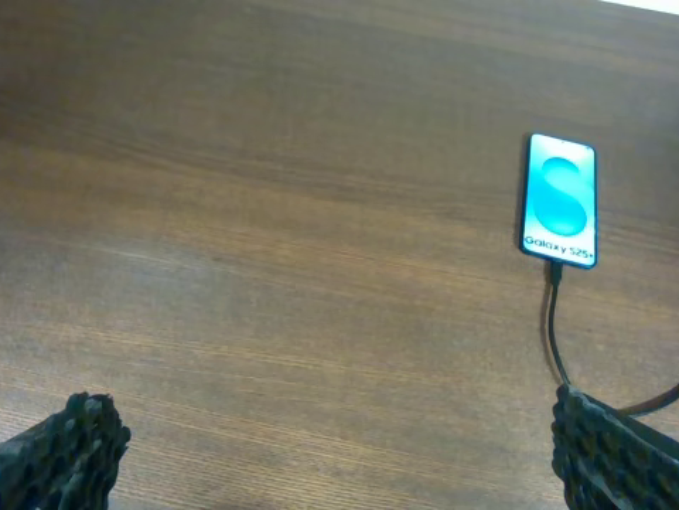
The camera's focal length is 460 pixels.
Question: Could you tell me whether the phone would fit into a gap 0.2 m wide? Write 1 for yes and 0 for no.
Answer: 1

